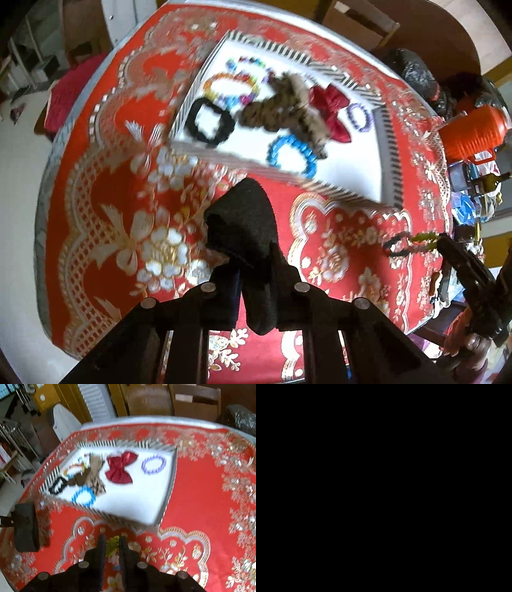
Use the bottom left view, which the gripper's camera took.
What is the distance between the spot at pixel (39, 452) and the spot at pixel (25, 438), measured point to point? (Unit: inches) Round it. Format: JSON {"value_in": 17}
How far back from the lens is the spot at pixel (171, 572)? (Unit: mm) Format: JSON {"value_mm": 174}
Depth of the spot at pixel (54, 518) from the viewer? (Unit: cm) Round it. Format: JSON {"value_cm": 28}
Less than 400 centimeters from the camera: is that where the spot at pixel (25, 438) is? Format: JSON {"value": true}
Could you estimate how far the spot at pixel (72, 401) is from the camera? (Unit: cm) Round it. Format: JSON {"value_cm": 96}
